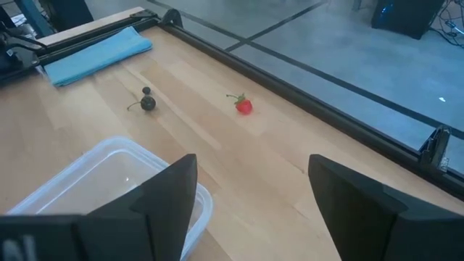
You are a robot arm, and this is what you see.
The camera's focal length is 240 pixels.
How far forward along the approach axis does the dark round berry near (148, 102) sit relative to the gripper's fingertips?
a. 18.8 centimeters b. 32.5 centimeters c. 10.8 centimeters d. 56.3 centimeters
b

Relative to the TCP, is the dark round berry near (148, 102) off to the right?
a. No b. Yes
a

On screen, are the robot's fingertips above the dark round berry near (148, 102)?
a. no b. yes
a

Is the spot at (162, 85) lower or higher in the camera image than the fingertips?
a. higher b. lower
a

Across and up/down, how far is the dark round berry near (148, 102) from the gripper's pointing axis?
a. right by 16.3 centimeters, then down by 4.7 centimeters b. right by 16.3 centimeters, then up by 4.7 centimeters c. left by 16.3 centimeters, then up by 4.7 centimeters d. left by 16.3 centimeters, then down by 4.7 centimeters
d

